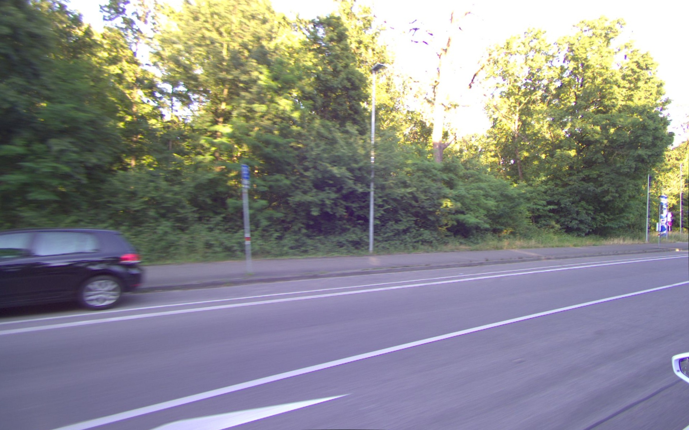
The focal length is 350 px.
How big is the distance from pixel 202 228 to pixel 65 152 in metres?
4.95

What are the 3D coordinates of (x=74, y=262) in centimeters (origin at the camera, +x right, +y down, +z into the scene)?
(-485, 77, 629)

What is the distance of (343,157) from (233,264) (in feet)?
22.2

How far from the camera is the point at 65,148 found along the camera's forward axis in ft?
36.0

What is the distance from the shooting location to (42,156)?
38.6 feet

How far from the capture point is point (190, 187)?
46.5 feet

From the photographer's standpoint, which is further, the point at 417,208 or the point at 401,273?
the point at 417,208

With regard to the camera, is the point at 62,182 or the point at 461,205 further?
the point at 461,205

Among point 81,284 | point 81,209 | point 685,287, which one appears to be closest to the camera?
point 81,284

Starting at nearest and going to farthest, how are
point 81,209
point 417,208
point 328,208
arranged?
1. point 81,209
2. point 328,208
3. point 417,208

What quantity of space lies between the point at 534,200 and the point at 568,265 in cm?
1907

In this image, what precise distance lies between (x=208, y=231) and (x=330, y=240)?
5.38m

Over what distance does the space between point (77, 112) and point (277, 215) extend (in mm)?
7750

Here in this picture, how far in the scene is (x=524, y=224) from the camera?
27531mm

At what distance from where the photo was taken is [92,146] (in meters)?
13.5

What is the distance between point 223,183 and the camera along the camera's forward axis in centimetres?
1565

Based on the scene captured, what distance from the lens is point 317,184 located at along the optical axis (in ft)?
59.1

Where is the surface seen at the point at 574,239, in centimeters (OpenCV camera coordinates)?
(1708, 161, 2658)

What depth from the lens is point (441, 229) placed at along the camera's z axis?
69.2 ft

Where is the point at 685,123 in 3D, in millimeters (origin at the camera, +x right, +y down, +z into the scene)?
(58169, -15474, 60634)

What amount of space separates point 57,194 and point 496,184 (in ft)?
77.5

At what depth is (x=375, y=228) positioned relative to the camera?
1879 cm
